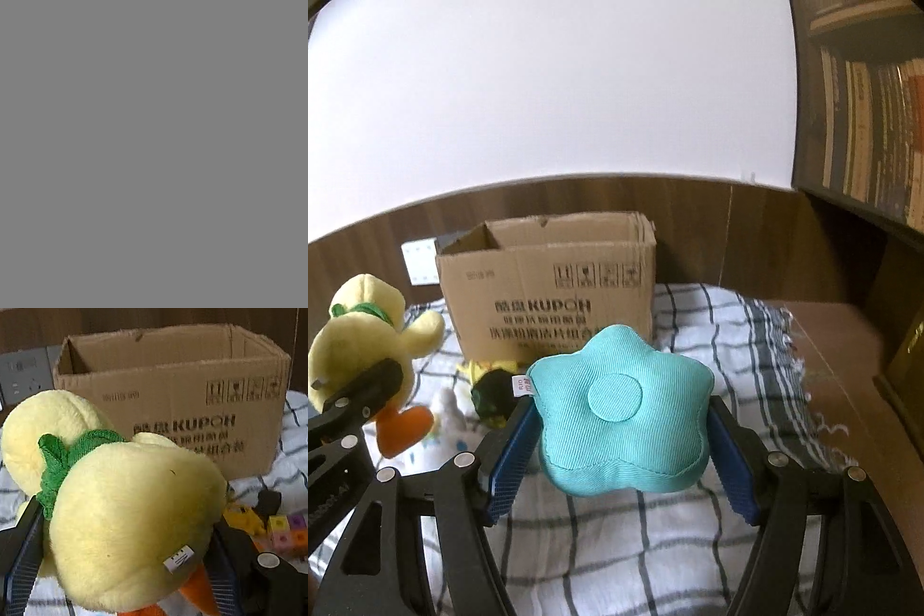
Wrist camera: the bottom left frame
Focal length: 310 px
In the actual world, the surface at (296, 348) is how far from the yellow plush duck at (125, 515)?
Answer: 51.5 centimetres.
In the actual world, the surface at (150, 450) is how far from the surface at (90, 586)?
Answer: 5.0 centimetres.
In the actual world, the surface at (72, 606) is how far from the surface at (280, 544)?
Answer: 20.0 centimetres.
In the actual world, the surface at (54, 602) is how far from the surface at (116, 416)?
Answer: 18.4 centimetres.
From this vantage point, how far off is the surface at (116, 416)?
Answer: 28.3 centimetres.
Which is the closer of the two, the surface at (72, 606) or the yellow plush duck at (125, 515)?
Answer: The yellow plush duck at (125, 515).
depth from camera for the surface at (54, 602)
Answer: 25.0 centimetres.
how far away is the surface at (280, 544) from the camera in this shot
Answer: 27.4 centimetres.
